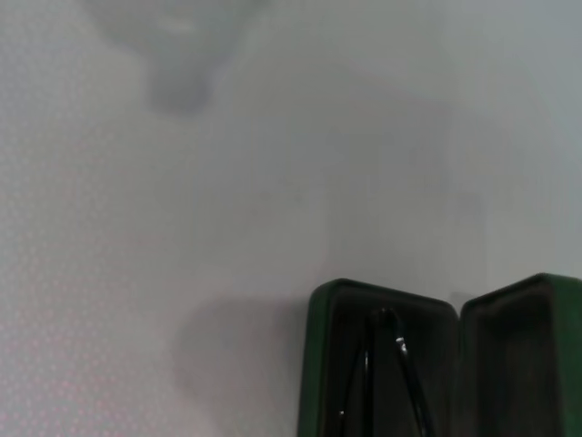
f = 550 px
I need to know: is the case located at x=319, y=363 nearer the camera than the spot at x=468, y=272 is?
Answer: yep
I need the actual distance from the spot at x=175, y=299 to the case located at x=319, y=363, not the on-screen one.
Answer: 4.8 centimetres
distance from camera to the spot at x=531, y=167?
Answer: 26.2 centimetres
